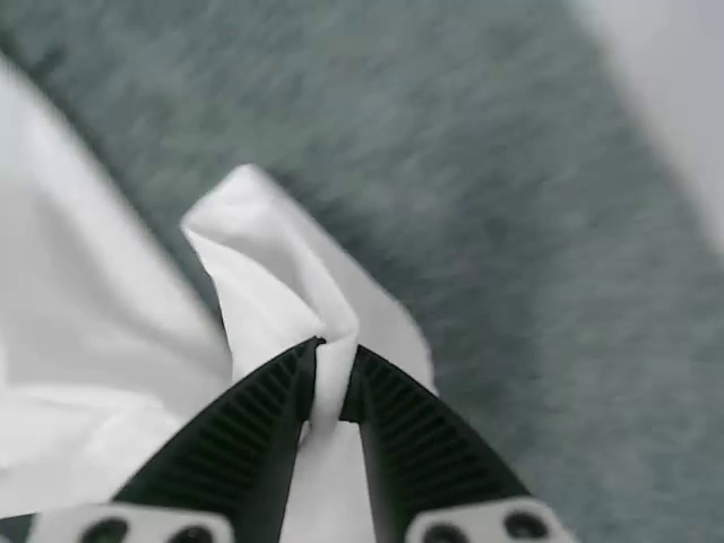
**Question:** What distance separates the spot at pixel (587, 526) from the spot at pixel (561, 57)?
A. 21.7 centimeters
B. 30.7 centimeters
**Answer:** A.

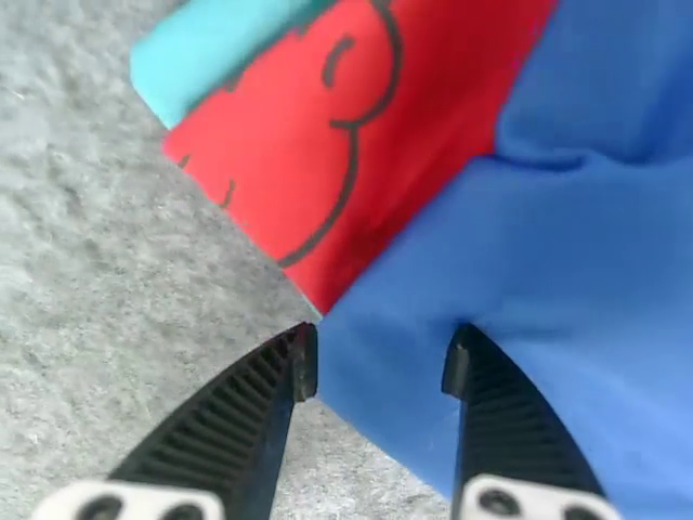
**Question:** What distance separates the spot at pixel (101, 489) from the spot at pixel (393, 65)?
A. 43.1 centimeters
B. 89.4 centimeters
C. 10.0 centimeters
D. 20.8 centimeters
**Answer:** C.

